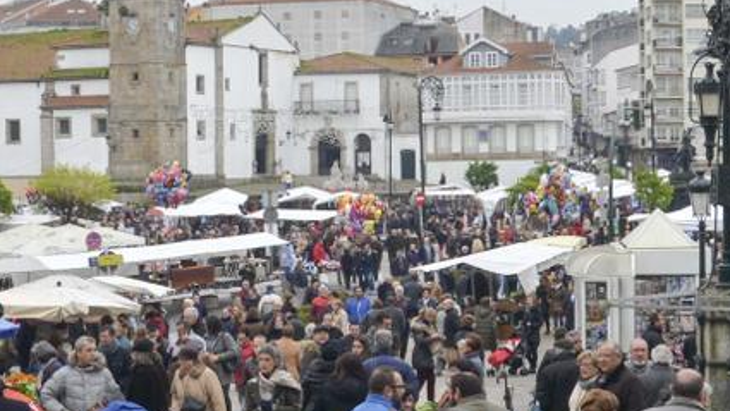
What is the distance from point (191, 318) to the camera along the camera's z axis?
20.4m

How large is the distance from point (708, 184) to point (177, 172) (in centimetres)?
3738

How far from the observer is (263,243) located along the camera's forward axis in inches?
1419

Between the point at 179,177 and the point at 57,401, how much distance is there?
152 ft

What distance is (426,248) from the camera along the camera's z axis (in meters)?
47.9

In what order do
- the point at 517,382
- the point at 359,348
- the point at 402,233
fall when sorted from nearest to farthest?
the point at 359,348, the point at 517,382, the point at 402,233

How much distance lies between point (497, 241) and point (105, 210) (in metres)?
28.8

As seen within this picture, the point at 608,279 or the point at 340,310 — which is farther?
the point at 340,310

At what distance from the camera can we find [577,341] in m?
18.0

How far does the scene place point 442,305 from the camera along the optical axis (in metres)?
27.0

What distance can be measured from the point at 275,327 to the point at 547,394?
7.73 metres

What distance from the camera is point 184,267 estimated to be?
129ft

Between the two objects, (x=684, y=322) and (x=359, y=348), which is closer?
(x=359, y=348)

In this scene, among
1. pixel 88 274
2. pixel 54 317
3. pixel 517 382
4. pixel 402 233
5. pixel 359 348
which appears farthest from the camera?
pixel 402 233

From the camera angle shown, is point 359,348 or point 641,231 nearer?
point 359,348

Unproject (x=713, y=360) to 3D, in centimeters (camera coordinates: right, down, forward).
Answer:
(339, 151, 1718)

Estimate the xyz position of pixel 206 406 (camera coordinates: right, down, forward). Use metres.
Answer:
(-1.26, 1.61, 14.35)

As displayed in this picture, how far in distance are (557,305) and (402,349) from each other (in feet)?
24.5

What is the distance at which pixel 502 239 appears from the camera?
41.5 m

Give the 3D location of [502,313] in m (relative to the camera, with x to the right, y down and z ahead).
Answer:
(2.21, 1.74, 28.49)

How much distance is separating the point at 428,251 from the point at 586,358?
112 ft

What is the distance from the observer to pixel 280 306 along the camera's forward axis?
25.9m

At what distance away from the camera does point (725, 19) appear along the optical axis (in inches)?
694
